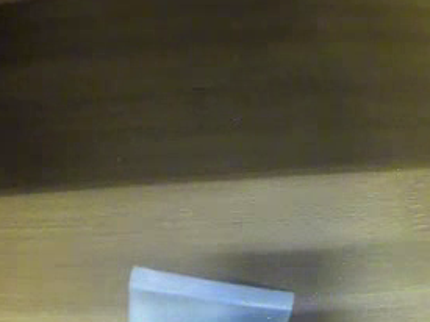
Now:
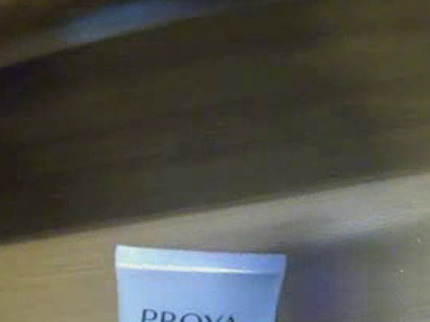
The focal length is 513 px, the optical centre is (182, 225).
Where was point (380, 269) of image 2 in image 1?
[343, 254]
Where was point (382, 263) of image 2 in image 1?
[345, 248]
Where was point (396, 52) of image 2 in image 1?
[382, 60]
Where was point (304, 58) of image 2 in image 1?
[297, 55]
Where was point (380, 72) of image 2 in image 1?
[365, 76]
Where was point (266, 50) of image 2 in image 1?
[264, 44]
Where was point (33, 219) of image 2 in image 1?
[22, 176]
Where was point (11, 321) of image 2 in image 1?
out of view
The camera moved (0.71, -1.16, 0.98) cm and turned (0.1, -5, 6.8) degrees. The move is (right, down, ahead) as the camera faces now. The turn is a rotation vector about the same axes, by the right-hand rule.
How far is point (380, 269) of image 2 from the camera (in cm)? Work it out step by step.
Same point in image 1: (343, 254)
Lens distortion: too large to triangulate
Depth by eye: about 14.5 cm
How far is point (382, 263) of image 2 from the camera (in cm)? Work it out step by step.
Same point in image 1: (345, 248)
Lens distortion: too large to triangulate
Depth by eye: about 14.5 cm
